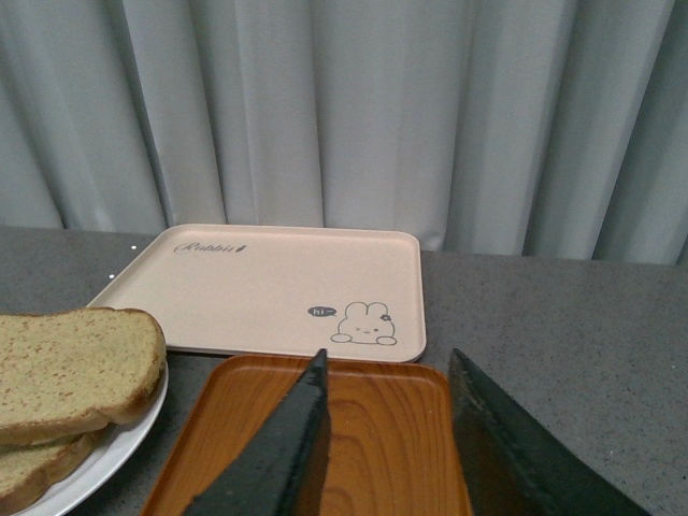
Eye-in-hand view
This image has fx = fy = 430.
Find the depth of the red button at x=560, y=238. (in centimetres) No red button in view, so I can't say.
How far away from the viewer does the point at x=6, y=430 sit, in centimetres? approx. 28.3 centimeters
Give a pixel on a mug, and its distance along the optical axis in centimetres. This photo doesn't show any mug.
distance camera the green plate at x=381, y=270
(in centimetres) I can't answer that: there isn't a green plate in the photo.
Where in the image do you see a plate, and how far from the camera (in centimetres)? x=119, y=453, 30.6 centimeters
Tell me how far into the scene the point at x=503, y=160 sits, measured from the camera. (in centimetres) approx. 55.0 centimeters
